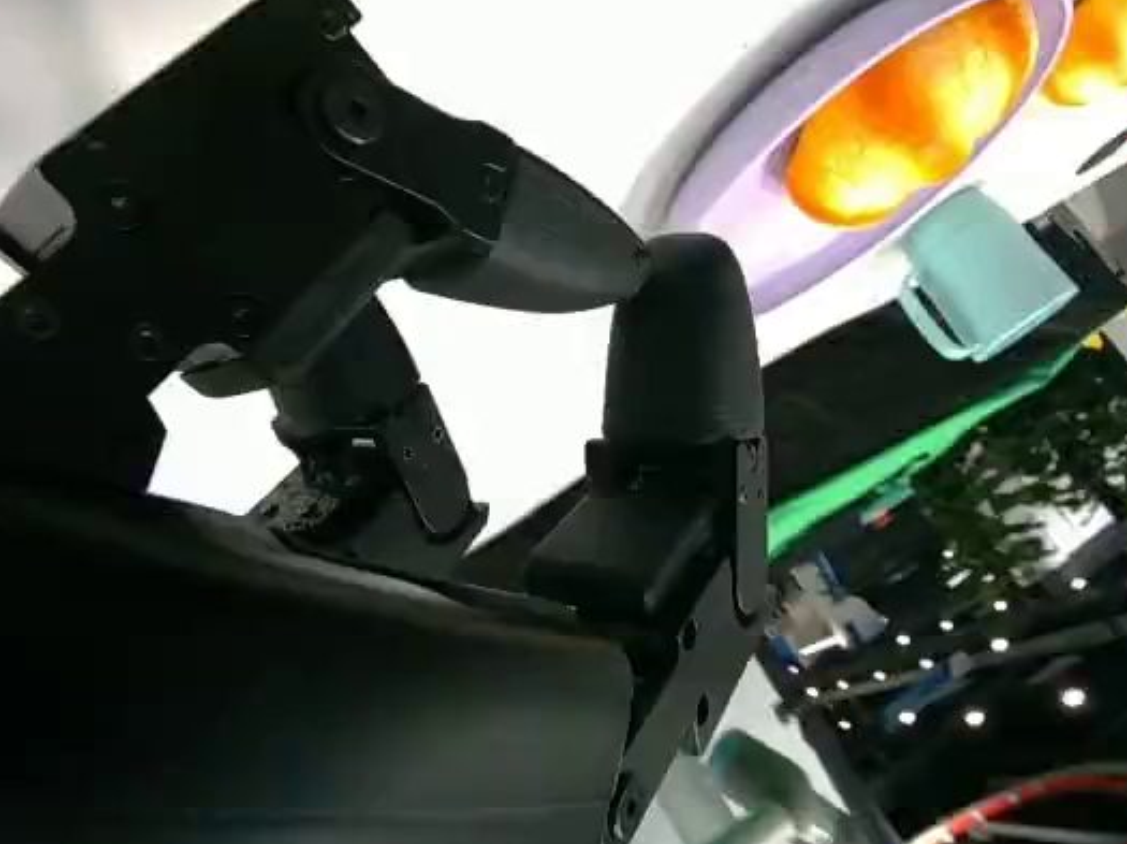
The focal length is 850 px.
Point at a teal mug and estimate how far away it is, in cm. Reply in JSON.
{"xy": [990, 280], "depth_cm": 52.2}
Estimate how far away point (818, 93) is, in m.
0.252
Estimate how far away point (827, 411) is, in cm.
99.6
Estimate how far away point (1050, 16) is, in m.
0.301
